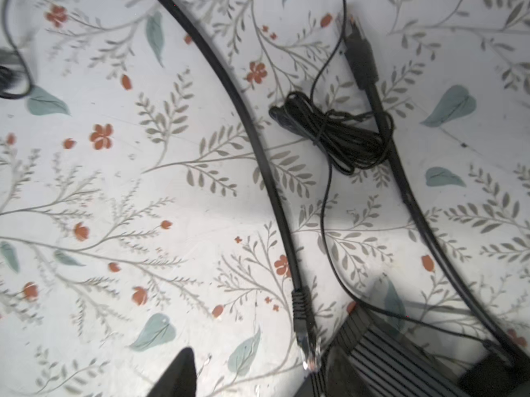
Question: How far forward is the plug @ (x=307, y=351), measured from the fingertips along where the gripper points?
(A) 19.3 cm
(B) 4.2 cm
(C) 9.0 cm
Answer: B

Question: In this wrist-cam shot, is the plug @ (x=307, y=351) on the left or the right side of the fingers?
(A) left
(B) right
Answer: B

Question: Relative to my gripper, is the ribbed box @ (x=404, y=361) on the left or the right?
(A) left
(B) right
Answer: B

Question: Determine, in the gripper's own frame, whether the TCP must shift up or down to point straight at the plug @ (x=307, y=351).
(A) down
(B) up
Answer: A

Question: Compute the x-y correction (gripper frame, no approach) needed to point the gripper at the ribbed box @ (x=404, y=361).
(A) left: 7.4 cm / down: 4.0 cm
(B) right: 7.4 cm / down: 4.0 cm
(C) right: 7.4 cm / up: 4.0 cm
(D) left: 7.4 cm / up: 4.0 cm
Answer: B

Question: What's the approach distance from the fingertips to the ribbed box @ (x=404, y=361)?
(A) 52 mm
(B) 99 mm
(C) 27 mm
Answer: C

